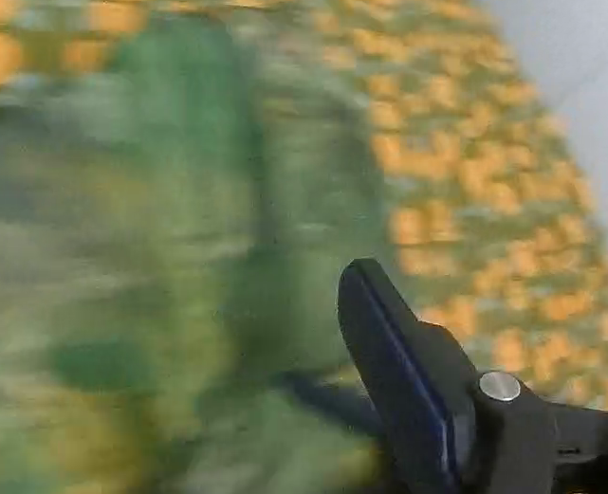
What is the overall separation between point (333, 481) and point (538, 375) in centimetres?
38.5

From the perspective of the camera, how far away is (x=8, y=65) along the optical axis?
28.7 cm

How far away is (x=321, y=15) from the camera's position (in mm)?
556

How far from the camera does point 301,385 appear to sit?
27.9cm

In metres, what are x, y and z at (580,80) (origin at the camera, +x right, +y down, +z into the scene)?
(0.826, -0.422, 1.526)

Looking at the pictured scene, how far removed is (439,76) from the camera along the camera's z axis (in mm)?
677

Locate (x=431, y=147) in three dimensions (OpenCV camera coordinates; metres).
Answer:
(0.132, -0.095, 0.586)

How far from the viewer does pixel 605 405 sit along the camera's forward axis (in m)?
0.647

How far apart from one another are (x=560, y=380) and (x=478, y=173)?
250 mm

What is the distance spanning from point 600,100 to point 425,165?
1211 mm

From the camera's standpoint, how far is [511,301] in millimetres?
579

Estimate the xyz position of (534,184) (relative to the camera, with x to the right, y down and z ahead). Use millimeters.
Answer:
(303, -65, 721)

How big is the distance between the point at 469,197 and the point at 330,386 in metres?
0.368

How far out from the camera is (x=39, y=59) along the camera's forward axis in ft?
1.002

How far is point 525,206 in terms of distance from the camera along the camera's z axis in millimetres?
684

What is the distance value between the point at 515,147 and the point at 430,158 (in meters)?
0.222

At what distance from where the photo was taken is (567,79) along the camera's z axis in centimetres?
155.8

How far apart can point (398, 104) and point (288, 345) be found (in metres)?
0.363
